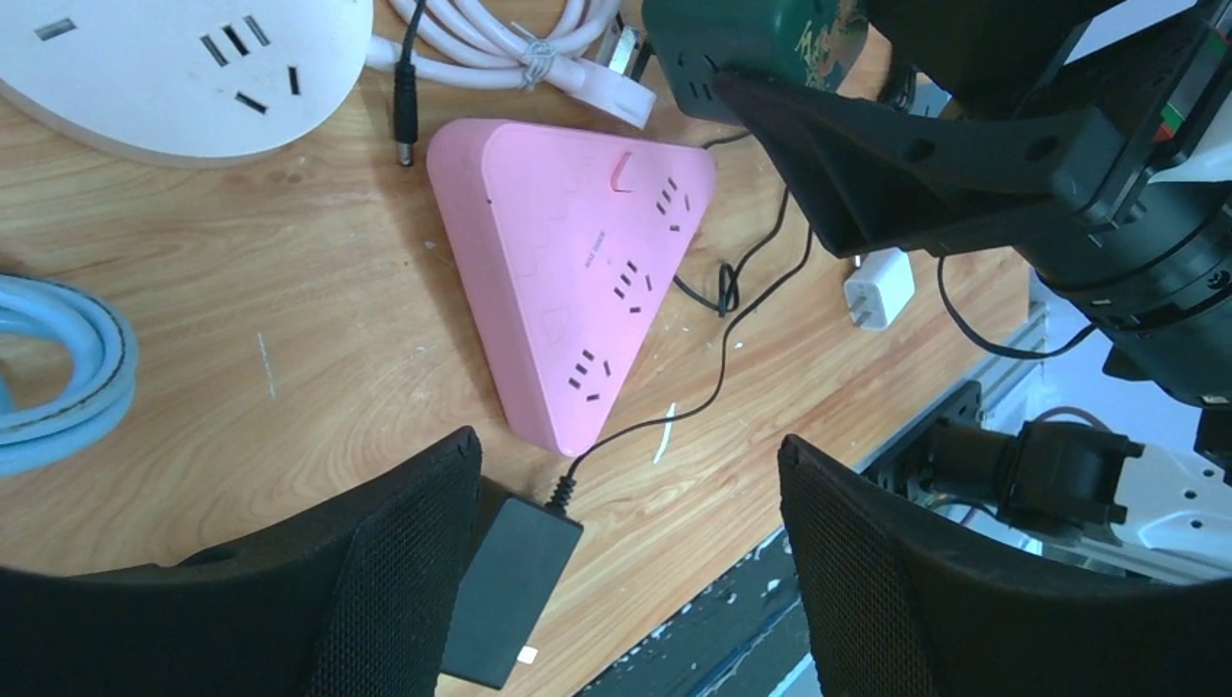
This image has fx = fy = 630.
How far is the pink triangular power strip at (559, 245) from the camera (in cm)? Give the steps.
Physical size ~ 12.4 cm
Edges: (530, 442), (577, 130)
Size in the image = sqrt((577 - 530)**2 + (442 - 130)**2) = 316 px
Depth = focal length * physical size / size in the image = 630 * 12.4 / 316 = 24.7 cm
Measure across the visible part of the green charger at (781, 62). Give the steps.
Physical size ~ 7.2 cm
Edges: (660, 62), (854, 62)
Size in the image = 854 - 660 = 194 px
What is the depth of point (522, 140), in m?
0.20
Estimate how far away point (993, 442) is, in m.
0.51
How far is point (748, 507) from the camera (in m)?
0.40
